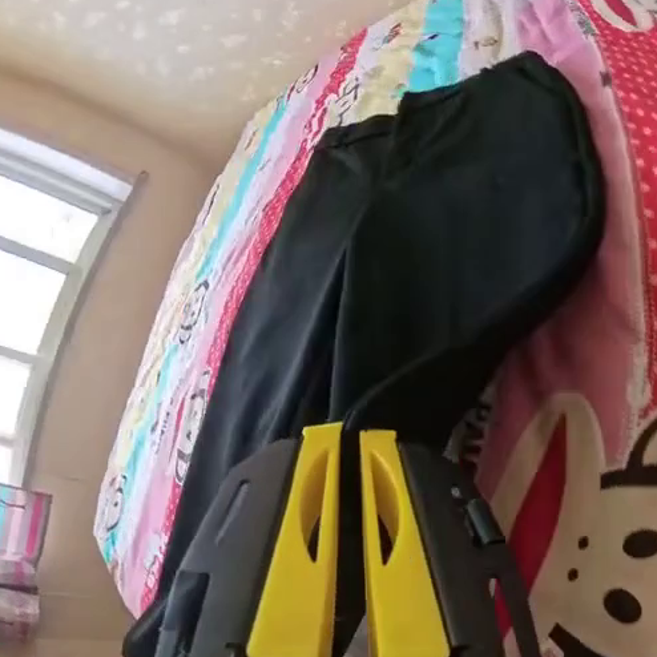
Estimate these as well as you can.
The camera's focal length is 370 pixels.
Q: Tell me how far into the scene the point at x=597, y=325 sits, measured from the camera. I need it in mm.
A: 206 millimeters
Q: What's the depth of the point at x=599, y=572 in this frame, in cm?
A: 13.4 centimeters
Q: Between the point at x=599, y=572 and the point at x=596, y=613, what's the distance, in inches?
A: 0.9 inches
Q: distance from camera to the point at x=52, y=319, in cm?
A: 134.1 centimeters
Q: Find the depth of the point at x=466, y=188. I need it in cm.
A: 33.4 centimeters
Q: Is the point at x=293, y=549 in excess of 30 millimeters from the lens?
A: yes
